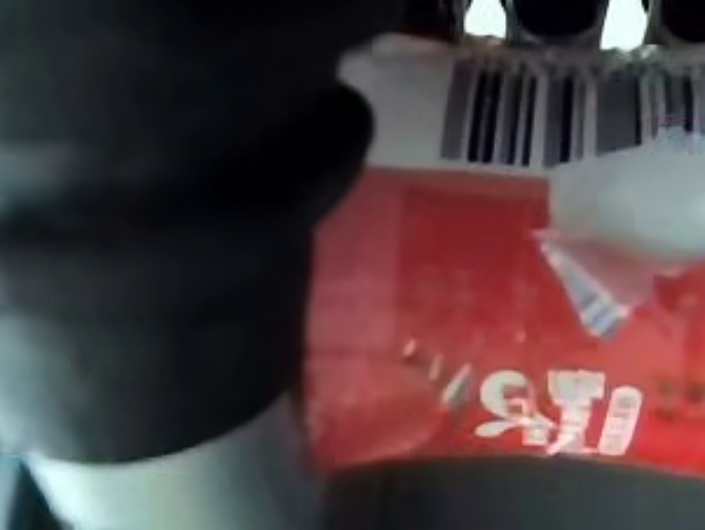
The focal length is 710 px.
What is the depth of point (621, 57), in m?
0.092
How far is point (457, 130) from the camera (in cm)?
8.7
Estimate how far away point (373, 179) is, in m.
0.085
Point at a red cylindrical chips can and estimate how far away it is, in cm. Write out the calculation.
Pixel: (680, 336)
Endpoints: (612, 462), (632, 50)
Size in pixels = sqrt((632 - 612)^2 + (462 - 50)^2) = 412 px
True size ≈ 5.3 cm
Depth = focal length * true size / size in pixels = 710 * 5.3 / 412 = 9.1 cm
